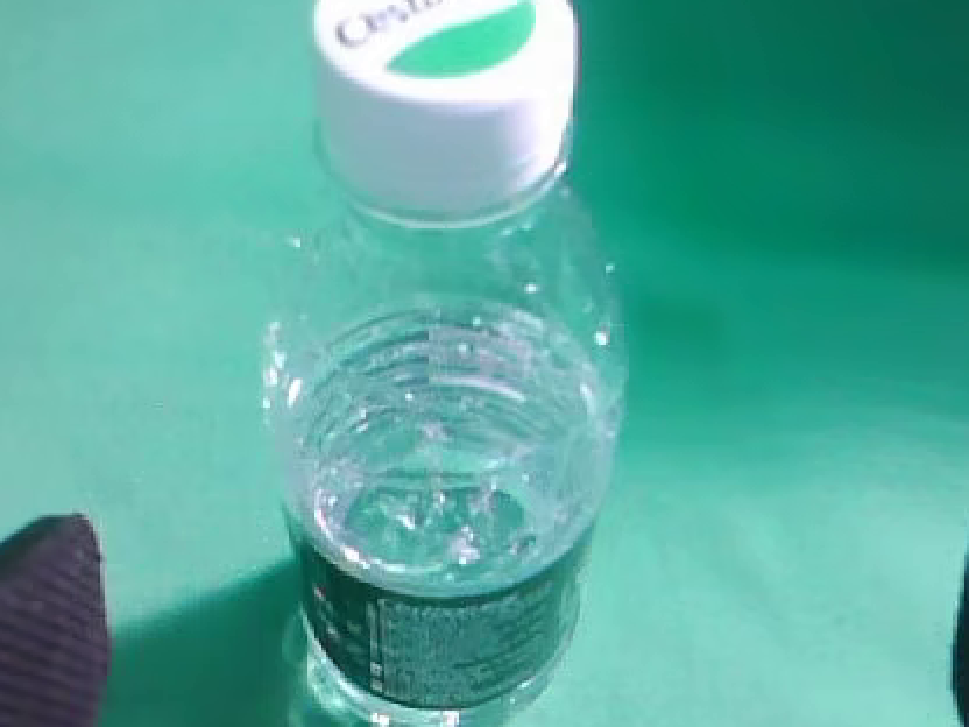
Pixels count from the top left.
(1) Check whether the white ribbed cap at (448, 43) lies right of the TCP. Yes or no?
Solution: No
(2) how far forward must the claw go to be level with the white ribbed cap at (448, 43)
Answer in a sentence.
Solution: Measured along the approach axis, the fingertips are short of the white ribbed cap at (448, 43) by 1.2in.
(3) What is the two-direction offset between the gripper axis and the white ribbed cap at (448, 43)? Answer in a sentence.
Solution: Aligning the claw with the white ribbed cap at (448, 43) in the gripper's own frame takes 0.4in left and 2.1in up.
